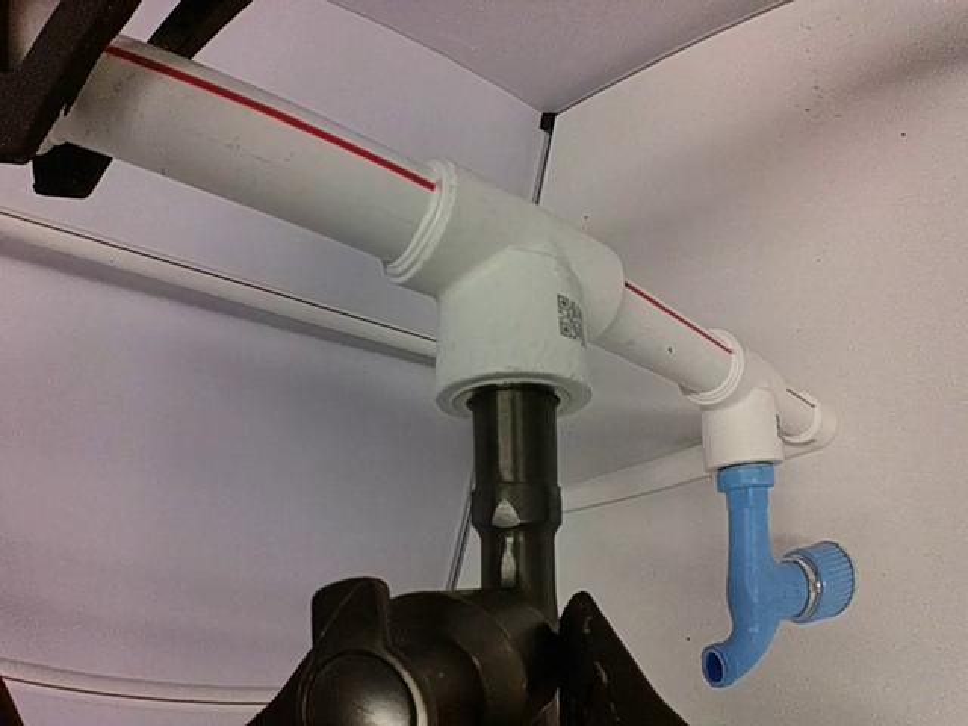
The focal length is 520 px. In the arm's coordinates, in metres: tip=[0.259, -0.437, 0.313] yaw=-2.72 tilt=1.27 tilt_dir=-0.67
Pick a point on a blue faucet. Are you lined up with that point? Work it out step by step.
Blue faucet: at (805, 589)
Spot straight below the gripper: (797, 594)
Gap right in the image ≈ 0.002 m
Gap up in the image ≈ 0.002 m
Image right, in the arm's axes = (cos(yaw), sin(yaw)) = (cos(-2.72), sin(-2.72)) = (-0.912, -0.409)
Image up, in the arm's axes = (-sin(yaw), cos(yaw)) = (0.409, -0.912)
Move = gap right × image right + gap up × image up = 0.002 × (-0.912, -0.409) + 0.002 × (0.409, -0.912) = (-0.001, -0.003) m
New position = tip + move = (0.259, -0.437) + (-0.001, -0.003) = (0.258, -0.440) m
Length of the move = √((-0.001)² + (-0.003)²) = 0.003 m
Lined up (within 0.02 m)? 0.003 < 0.02, so yes
